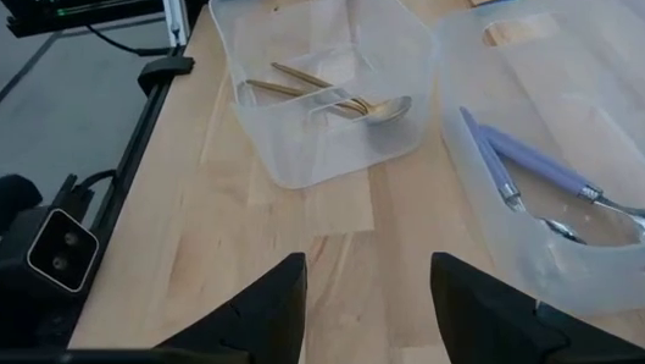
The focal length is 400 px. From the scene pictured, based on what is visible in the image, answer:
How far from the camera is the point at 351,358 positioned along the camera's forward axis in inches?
8.23

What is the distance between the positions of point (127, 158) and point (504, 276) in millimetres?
319

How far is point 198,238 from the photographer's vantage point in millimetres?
283

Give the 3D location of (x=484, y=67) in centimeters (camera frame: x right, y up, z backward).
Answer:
(14.8, 10.4, -35.9)

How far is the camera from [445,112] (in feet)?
1.07

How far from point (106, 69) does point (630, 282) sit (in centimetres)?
240.8

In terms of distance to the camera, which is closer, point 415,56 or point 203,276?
point 203,276

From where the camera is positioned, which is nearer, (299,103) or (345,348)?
(345,348)

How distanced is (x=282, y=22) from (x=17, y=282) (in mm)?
375

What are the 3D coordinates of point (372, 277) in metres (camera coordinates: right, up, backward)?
(0.031, -0.059, -0.239)

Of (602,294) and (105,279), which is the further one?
(105,279)

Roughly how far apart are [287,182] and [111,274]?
13.7cm

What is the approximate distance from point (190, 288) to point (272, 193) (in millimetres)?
88

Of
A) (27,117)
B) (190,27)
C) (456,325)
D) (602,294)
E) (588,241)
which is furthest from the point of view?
(27,117)

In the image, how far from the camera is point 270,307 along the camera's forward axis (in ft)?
0.23

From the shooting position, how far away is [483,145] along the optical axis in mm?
287

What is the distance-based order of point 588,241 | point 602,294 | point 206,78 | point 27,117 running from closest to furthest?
point 602,294 → point 588,241 → point 206,78 → point 27,117

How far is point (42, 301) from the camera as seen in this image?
0.25 metres

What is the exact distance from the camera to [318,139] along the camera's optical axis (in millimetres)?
272

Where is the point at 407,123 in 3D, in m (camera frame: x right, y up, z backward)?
(0.062, 0.042, -0.289)

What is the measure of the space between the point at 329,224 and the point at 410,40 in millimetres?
154

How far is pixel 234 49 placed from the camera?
1.463ft

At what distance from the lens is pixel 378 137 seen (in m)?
0.29
